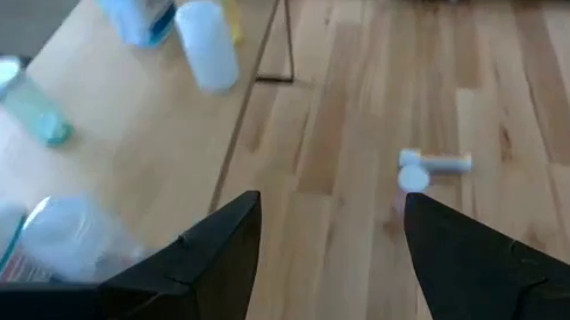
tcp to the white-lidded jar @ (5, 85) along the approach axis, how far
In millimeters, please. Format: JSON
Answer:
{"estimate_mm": 124}
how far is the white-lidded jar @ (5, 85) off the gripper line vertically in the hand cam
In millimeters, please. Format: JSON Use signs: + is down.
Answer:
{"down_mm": -13}
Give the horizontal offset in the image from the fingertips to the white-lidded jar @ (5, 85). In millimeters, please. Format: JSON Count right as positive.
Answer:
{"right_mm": -190}
